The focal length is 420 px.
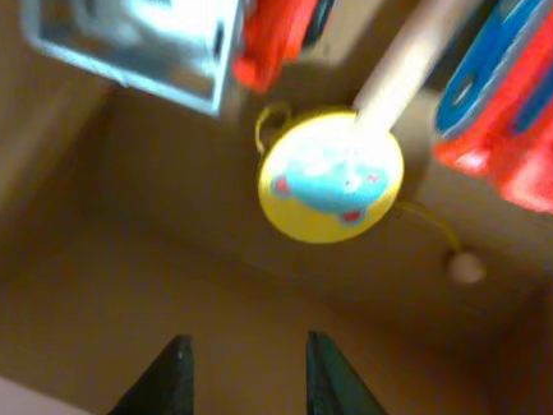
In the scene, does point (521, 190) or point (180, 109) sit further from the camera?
point (180, 109)

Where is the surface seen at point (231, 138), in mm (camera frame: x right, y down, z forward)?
(-17, -26, 154)

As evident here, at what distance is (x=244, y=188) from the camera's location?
161 mm

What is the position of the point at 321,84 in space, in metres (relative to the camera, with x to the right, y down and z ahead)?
(0.015, -0.042, 0.144)

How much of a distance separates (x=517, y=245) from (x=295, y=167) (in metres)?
0.089

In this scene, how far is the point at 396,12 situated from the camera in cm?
13.2

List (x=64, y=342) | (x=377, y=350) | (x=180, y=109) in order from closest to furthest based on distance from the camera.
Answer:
(x=64, y=342)
(x=180, y=109)
(x=377, y=350)

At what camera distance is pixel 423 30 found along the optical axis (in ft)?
0.396

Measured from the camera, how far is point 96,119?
144 millimetres

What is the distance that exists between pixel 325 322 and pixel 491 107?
10.4 cm

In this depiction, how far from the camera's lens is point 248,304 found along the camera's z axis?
0.535 ft

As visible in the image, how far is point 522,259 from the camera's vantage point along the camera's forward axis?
0.162 metres

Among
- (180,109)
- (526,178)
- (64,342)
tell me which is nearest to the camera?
(526,178)

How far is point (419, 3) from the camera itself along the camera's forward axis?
0.400 ft

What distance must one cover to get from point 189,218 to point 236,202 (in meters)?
0.022

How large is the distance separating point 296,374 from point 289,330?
18 millimetres

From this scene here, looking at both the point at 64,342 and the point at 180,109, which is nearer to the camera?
the point at 64,342

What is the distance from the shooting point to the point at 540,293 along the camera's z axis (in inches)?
6.57

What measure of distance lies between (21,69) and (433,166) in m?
0.131

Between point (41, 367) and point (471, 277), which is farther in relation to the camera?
point (471, 277)

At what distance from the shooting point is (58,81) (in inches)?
4.33

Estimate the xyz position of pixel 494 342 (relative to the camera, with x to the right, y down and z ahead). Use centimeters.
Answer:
(9.0, 5.6, 18.1)

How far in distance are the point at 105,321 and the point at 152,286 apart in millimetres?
23
